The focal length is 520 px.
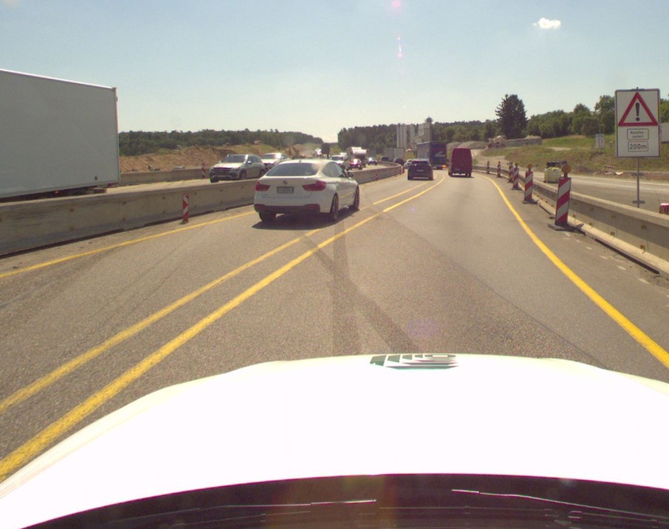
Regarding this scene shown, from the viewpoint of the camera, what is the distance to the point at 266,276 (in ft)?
23.0

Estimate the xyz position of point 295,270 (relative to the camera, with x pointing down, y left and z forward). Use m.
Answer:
(0.06, 0.47, 7.34)

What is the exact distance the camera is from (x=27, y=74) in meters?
10.4

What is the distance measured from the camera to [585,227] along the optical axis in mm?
10673

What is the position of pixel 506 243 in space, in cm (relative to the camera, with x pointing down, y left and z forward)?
(-34, -313, 923)

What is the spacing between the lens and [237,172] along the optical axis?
31720mm

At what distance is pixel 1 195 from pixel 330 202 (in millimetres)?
6177

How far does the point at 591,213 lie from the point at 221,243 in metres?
7.39

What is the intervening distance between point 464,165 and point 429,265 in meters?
39.5

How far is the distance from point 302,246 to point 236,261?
1475mm

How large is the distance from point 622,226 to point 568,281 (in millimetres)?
2796

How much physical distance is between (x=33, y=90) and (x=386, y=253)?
7765 millimetres

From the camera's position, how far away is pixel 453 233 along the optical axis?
418 inches

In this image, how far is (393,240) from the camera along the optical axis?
382 inches

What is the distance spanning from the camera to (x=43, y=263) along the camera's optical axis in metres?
8.24

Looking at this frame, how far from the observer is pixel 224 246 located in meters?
9.40

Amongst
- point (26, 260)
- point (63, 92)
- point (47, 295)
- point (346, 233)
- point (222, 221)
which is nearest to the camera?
point (47, 295)

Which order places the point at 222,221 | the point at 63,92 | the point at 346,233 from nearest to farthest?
the point at 346,233, the point at 63,92, the point at 222,221

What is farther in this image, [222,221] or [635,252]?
[222,221]

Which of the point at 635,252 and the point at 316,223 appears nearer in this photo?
the point at 635,252

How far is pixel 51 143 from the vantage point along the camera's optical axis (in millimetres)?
11340

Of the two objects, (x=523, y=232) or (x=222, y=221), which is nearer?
(x=523, y=232)

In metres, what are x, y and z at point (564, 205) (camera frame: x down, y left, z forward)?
(-1.28, -5.37, 11.58)
